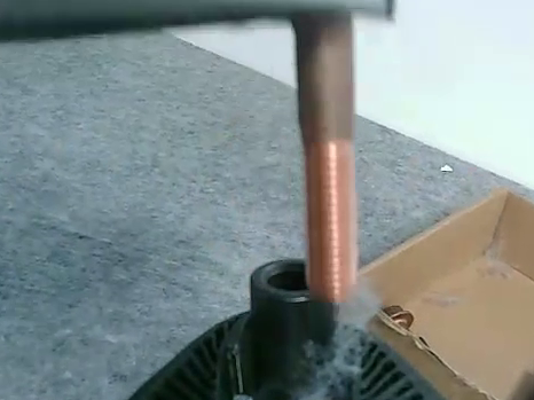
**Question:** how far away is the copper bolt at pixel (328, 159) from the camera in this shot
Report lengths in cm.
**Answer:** It's 9.7 centimetres away.

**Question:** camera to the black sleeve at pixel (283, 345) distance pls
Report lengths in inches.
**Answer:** I'd estimate 4.2 inches.

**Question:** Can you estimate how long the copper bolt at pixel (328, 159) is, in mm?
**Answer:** It's 55 millimetres long.

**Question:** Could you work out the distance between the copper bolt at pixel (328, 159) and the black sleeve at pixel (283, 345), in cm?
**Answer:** They're about 4.0 centimetres apart.

